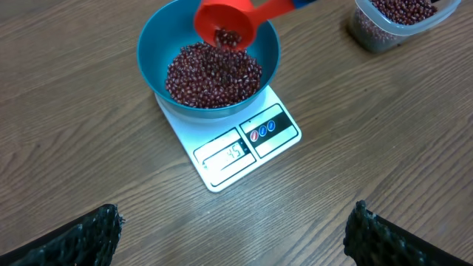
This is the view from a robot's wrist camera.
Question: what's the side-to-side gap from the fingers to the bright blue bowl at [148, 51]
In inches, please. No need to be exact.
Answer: Roughly 4 inches left for the bright blue bowl at [148, 51].

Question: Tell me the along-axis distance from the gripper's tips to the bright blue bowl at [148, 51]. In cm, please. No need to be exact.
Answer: Approximately 23 centimeters.

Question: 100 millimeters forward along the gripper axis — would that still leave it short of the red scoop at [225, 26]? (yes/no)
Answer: Yes

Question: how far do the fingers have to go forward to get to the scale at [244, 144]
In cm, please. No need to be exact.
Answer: Close to 22 centimeters.

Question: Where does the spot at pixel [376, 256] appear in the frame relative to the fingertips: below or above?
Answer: In the frame, the spot at pixel [376, 256] is below the fingertips.

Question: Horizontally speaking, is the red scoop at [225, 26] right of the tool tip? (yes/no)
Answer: No

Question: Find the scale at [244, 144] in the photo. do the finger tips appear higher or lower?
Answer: In the photo, the finger tips appear lower than the scale at [244, 144].

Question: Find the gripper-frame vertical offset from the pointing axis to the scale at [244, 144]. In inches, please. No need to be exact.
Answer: The up/down offset of the scale at [244, 144] from the tool axis, in gripper coordinates, is 3 inches down.

